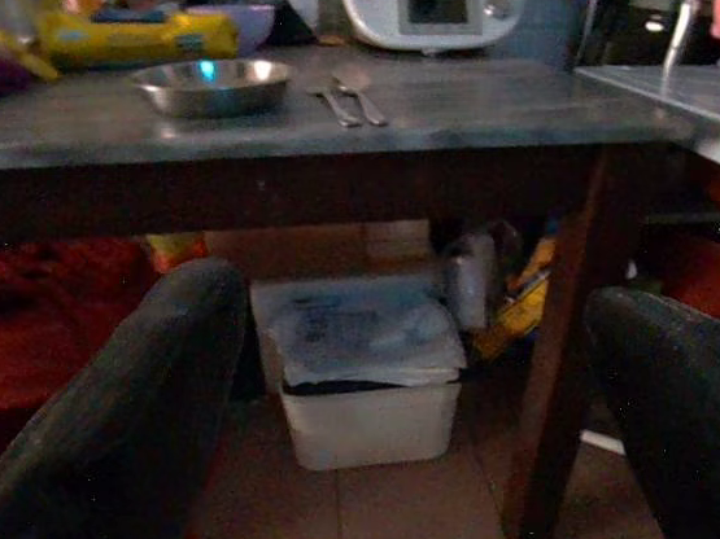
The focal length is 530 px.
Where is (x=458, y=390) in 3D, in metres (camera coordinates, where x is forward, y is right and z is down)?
(0.917, 0.176, 0.216)

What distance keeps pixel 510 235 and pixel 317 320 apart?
1.357 ft

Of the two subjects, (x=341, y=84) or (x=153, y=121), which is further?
(x=341, y=84)

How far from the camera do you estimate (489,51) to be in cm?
83.0

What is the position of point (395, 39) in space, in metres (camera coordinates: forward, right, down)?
(0.753, 0.052, -0.337)

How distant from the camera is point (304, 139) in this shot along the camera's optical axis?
418 mm

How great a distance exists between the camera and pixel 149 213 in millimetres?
452

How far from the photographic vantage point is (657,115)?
1.540ft

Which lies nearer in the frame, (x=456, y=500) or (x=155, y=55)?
(x=155, y=55)

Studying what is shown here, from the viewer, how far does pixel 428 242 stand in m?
1.08

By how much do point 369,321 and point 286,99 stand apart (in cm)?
51.7

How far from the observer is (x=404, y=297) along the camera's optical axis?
1016mm

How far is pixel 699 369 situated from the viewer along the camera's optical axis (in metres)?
0.07

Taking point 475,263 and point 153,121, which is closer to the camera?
point 153,121

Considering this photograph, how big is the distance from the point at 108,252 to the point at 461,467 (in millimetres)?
738

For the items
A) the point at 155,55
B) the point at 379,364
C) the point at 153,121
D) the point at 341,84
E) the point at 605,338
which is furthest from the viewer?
the point at 379,364

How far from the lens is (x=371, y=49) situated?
843 mm

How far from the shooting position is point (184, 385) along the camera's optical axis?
72 millimetres

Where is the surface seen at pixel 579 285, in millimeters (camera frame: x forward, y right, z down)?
(551, 238, 18)

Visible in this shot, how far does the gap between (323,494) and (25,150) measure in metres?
0.78

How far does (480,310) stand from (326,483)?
441mm

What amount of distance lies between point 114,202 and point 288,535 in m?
0.69

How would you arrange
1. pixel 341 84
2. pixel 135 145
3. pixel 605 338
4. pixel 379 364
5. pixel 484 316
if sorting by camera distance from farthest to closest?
pixel 484 316 > pixel 379 364 > pixel 341 84 > pixel 135 145 > pixel 605 338
